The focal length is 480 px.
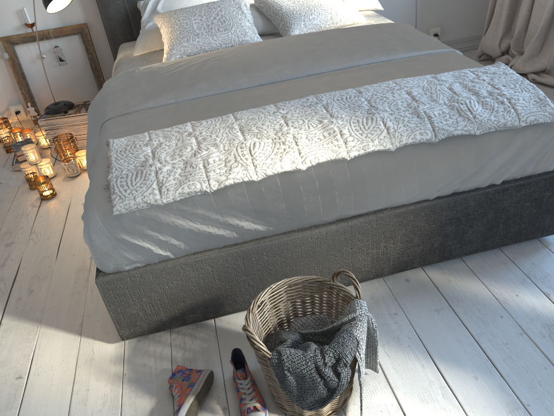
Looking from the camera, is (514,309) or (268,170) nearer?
(268,170)

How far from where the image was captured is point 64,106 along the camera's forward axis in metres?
2.92

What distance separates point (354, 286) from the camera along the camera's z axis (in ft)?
4.23

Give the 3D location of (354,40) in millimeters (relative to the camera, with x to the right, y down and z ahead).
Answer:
(349, -794, 2169)

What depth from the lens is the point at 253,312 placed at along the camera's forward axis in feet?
4.29

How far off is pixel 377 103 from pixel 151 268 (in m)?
0.89

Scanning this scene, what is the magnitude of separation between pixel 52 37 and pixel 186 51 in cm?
118

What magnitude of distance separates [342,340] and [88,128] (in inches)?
63.0

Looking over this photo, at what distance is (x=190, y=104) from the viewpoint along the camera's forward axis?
192 cm

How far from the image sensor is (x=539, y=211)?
1714 millimetres

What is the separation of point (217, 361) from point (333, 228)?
567 mm

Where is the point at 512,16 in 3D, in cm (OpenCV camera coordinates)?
(153, -130, 313)

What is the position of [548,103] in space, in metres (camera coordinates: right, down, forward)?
(0.86, -0.36, 1.52)

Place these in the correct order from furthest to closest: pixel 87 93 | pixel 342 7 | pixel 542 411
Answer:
pixel 87 93 > pixel 342 7 > pixel 542 411

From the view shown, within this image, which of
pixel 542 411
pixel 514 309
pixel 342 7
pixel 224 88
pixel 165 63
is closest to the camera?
pixel 542 411

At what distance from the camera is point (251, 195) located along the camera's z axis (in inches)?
55.8

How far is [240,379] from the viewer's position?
1.37m

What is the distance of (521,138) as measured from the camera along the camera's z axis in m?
1.53

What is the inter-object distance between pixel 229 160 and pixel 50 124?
195 cm

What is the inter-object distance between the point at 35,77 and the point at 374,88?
2460mm

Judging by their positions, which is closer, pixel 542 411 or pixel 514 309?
pixel 542 411

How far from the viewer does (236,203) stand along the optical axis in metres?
1.41
